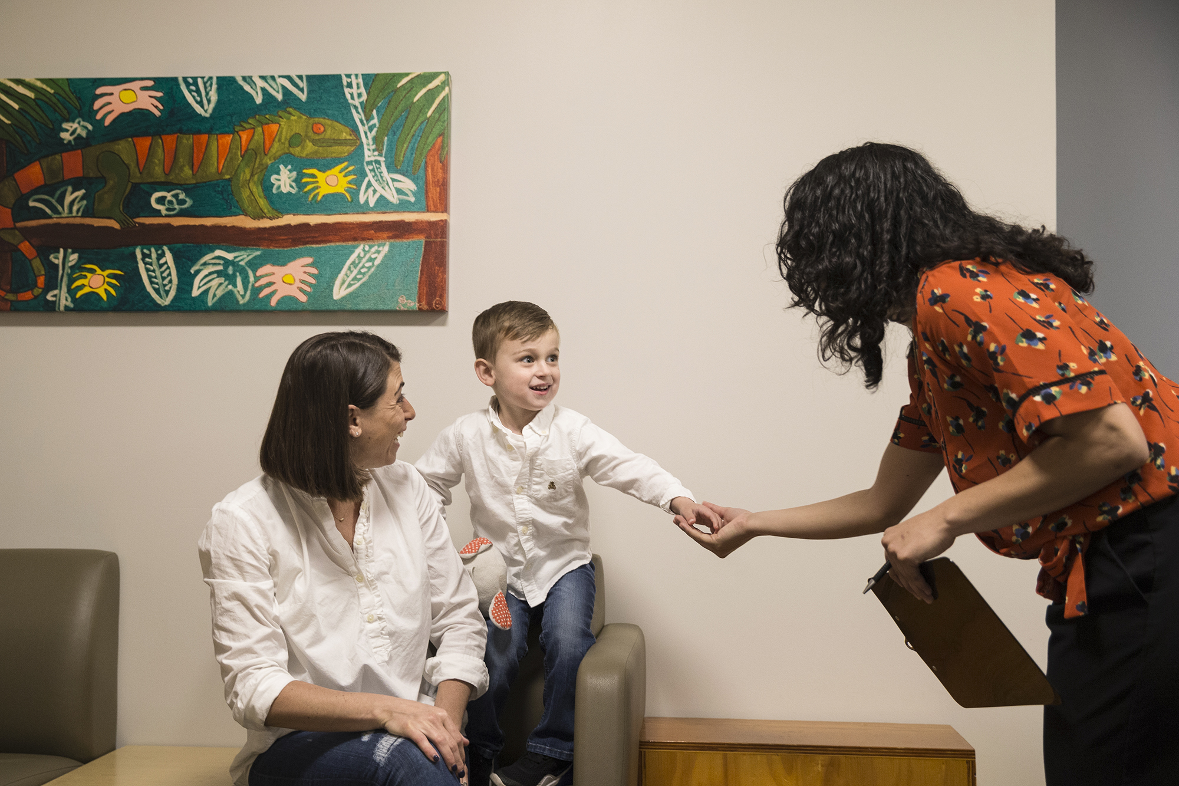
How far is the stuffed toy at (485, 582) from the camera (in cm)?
213.5
